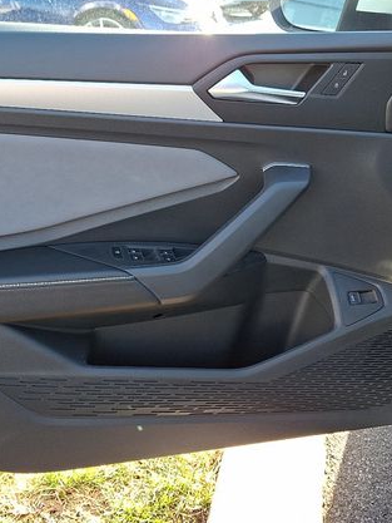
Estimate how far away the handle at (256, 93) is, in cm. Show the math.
Opposite edges: (210, 88), (304, 96)
Real size ~ 12.1 cm
Size in pixels = sqrt((304 - 210)**2 + (96 - 88)**2) = 94 px
Focal length ~ 580 px
Depth = focal length * real size / size in pixels = 580 * 12.1 / 94 = 74.7 cm
